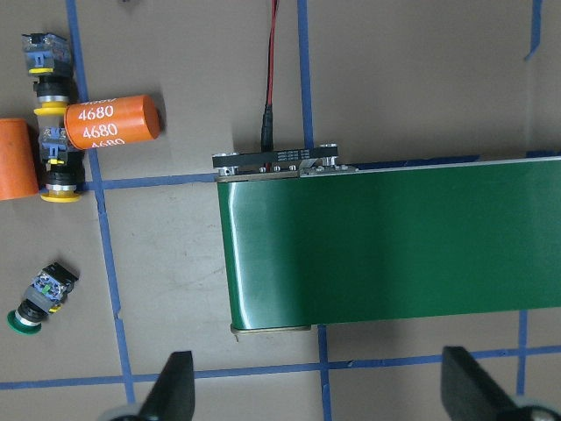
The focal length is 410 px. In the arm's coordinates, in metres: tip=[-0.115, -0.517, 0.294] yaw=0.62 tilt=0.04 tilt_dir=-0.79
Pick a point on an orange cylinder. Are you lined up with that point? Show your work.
Orange cylinder: at (116, 122)
Spot straight below the gripper: (296, 236)
Gap right in the image ≈ -0.175 m
Gap up in the image ≈ 0.113 m
Image right, in the arm's axes = (cos(yaw), sin(yaw)) = (cos(0.62), sin(0.62)) = (0.814, 0.581)
Image up, in the arm's axes = (-sin(yaw), cos(yaw)) = (-0.581, 0.814)
Move = gap right · image right + gap up · image up = -0.175 · (0.814, 0.581) + 0.113 · (-0.581, 0.814) = (-0.208, -0.010) m
New position = tip + move = (-0.115, -0.517) + (-0.208, -0.010) = (-0.323, -0.527) m
Length of the move = √((-0.208)² + (-0.010)²) = 0.208 m
Lined up (within 0.02 m)? 0.208 ≥ 0.02, so no
